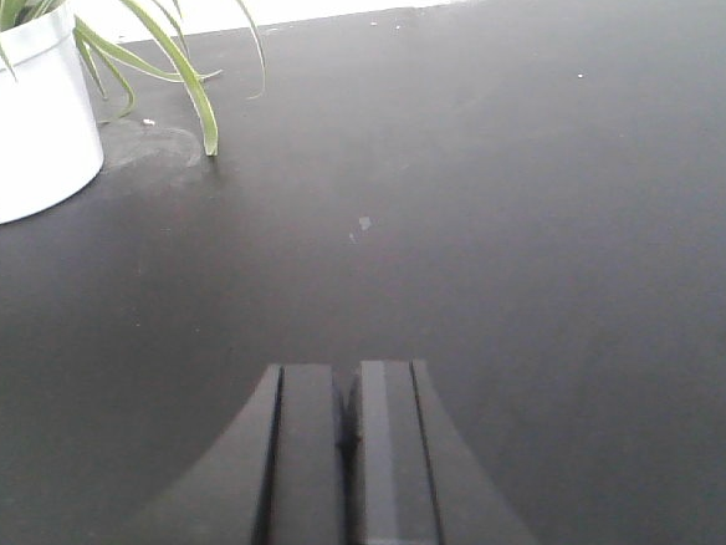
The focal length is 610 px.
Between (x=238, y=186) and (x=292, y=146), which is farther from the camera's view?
(x=292, y=146)

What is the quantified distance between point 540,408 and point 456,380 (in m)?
0.04

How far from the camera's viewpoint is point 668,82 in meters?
0.51

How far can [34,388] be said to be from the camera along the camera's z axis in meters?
0.32

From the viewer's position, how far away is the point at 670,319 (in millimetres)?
305

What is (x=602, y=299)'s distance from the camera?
321 mm

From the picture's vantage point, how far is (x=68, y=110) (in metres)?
0.46

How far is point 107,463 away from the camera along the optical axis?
27.7 centimetres

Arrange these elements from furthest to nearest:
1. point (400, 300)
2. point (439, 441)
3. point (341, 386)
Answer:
1. point (400, 300)
2. point (341, 386)
3. point (439, 441)

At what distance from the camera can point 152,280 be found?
381 millimetres

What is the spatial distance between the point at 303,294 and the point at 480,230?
116 millimetres

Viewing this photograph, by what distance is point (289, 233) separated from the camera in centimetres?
40.6

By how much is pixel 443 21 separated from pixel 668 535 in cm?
62.4

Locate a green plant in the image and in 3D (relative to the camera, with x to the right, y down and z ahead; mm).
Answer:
(195, 92), at (-146, -158, 530)

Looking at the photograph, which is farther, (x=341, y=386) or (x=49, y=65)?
(x=49, y=65)

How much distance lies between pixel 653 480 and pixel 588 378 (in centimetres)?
5.2

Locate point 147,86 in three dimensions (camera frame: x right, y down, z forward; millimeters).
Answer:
(-236, -204, 662)

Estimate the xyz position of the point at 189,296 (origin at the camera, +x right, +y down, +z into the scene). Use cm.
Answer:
(-10.3, 1.5, 36.5)
